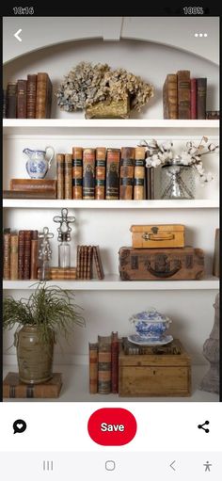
Before I do anything, I need to know how wide the blue and white lidded tureen at (x=150, y=324) is. Give it in meters.
Answer:
0.17 meters
From the hardcover book at (x=31, y=389), how far is the glass vase at (x=177, y=182) (meters)?
Answer:
1.12 meters
In this picture, how far from the camera is the hardcover book at (x=31, y=389) (meters)?
Answer:
2.68 meters
Quick check: the glass vase at (x=177, y=182) wider than 0.27 meters? Return a boolean.
Answer:
false
Judging from the image, how far is the vintage suitcase at (x=161, y=264) from the blue and white lidded tureen at (x=150, y=324) (meters)?
Answer:
0.28 meters
wondering how long the vintage suitcase at (x=161, y=264) is
Give it in meters.
Answer:
0.38 meters
